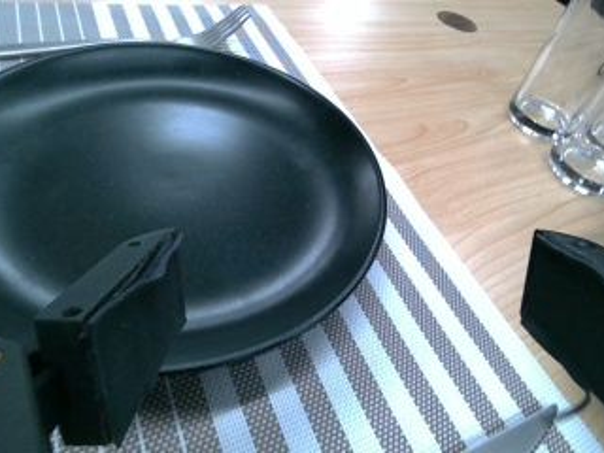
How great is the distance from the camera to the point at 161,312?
0.259 ft

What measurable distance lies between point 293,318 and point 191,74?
0.584ft

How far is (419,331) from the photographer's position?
19.5 cm

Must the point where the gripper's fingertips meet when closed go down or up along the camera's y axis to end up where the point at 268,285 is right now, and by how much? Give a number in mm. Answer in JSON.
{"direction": "down", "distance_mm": 20}

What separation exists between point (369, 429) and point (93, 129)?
8.06 inches

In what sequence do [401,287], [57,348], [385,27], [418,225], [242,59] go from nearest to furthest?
[57,348] < [401,287] < [418,225] < [242,59] < [385,27]

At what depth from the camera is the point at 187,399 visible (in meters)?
0.158

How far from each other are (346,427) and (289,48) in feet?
0.971

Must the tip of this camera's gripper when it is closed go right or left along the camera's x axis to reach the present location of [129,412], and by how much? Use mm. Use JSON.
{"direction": "left", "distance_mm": 43}

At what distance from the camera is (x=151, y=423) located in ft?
0.494

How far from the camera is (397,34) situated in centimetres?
40.4

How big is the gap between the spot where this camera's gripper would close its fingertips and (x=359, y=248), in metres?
0.078

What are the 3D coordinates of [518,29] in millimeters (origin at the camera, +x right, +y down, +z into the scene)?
(261, -238, 481)

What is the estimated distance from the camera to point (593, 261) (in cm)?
7.3

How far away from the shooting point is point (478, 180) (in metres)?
0.280

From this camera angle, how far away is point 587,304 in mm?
73

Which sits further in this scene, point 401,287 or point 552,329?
point 401,287

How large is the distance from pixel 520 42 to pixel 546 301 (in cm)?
47.9

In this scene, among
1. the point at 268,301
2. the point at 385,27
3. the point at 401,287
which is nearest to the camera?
the point at 268,301

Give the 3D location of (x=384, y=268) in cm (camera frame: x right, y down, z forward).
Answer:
(4.3, 2.2, 21.5)

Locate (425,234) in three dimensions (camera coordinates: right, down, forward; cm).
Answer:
(7.2, 0.5, 23.6)

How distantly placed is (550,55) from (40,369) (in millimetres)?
359

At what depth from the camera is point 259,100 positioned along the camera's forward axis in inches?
10.37

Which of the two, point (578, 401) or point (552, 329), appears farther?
point (578, 401)

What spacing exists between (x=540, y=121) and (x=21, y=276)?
358 mm

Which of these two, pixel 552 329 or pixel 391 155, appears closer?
pixel 552 329

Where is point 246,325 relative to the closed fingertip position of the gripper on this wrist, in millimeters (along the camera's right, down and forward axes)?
(-36, 32, 52)
